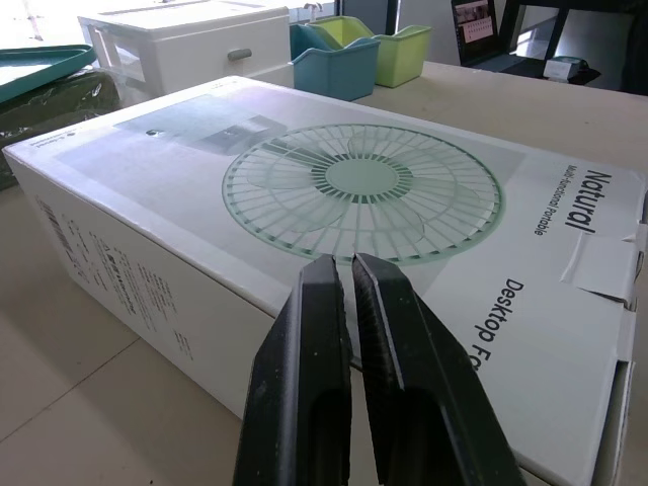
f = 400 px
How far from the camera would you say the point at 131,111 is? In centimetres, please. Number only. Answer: 22.2
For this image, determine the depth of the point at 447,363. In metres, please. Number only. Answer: 0.065
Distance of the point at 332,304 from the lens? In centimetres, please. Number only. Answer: 7.2
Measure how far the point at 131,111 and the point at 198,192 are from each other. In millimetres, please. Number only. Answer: 109
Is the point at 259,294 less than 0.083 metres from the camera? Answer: no
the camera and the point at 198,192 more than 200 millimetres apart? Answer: no
